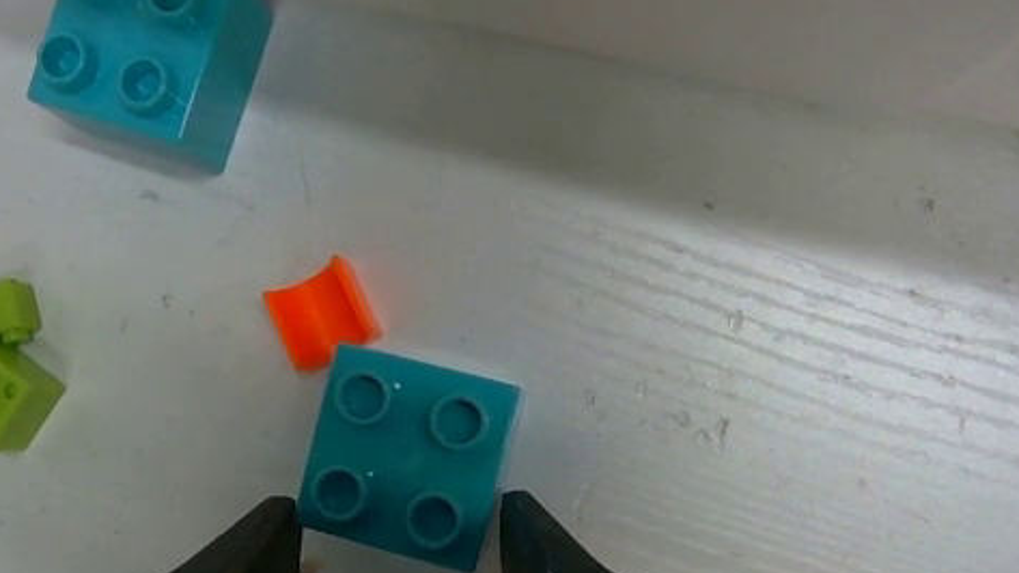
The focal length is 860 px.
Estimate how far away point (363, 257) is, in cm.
16.0
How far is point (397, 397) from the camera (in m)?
0.138
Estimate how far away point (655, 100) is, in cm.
15.1
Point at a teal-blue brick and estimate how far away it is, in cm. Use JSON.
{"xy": [154, 46], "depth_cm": 14.6}
